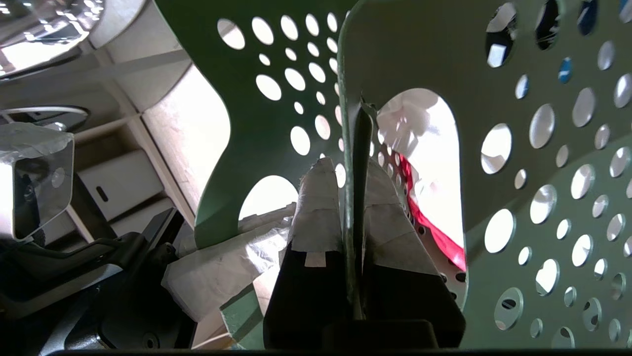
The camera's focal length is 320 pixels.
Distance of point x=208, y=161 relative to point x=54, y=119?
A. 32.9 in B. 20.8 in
B

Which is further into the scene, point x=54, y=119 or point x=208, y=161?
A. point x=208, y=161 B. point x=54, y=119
A

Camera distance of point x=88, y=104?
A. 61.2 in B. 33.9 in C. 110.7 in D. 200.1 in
B

